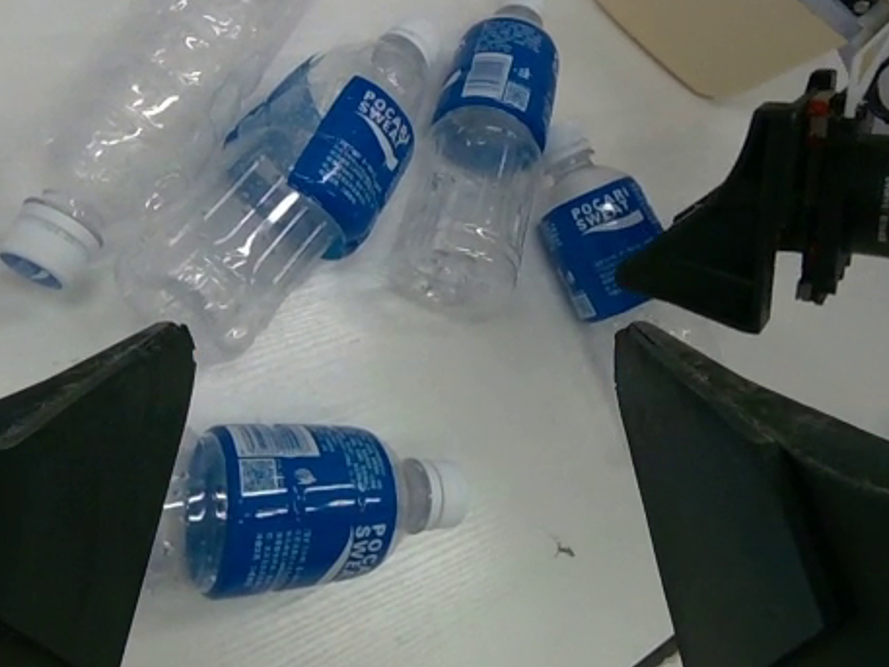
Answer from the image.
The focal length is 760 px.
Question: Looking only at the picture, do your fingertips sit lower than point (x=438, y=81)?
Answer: yes

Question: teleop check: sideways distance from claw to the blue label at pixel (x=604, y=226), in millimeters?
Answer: right by 101 mm

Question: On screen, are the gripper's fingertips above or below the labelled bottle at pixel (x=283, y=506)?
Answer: above

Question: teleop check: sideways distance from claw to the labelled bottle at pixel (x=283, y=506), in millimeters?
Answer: left by 48 mm

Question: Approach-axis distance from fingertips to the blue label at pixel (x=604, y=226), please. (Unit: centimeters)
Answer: 19 cm

